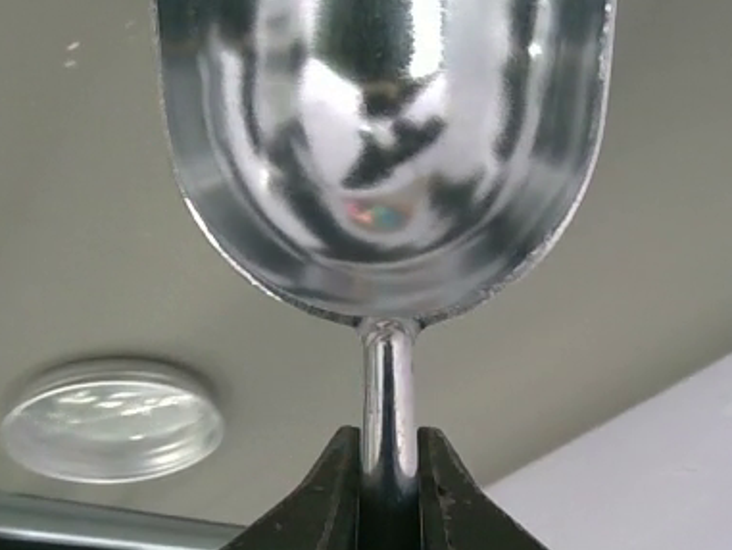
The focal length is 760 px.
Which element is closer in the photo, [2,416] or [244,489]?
[2,416]

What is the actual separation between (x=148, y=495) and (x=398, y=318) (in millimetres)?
319

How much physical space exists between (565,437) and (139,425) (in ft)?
0.809

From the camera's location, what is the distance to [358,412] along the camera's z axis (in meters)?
0.368

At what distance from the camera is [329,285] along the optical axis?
0.408 ft

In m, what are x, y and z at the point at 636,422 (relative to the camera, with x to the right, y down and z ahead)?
(0.168, 0.091, 0.451)

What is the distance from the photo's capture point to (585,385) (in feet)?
1.278

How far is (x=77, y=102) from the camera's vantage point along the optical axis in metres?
0.208

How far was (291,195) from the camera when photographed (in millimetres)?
123

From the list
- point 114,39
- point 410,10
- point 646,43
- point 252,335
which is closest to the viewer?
point 410,10

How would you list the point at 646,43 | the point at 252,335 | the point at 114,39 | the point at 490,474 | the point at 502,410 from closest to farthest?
the point at 114,39, the point at 646,43, the point at 252,335, the point at 502,410, the point at 490,474

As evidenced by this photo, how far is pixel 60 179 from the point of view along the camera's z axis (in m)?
0.226

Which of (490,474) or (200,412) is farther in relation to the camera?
(490,474)

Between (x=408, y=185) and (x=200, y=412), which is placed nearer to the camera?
(x=408, y=185)

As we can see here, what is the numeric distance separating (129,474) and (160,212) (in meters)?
0.164

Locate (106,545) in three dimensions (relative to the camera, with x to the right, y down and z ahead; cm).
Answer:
(-15.3, 15.9, 44.0)

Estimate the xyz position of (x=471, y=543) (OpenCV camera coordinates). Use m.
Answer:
(0.013, 0.033, 0.089)

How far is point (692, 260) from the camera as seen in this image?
31.7cm

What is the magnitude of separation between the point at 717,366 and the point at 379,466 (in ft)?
1.172

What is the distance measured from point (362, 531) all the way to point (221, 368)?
0.220 metres

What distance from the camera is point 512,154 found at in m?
0.121

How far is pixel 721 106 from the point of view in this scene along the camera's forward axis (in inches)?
9.78
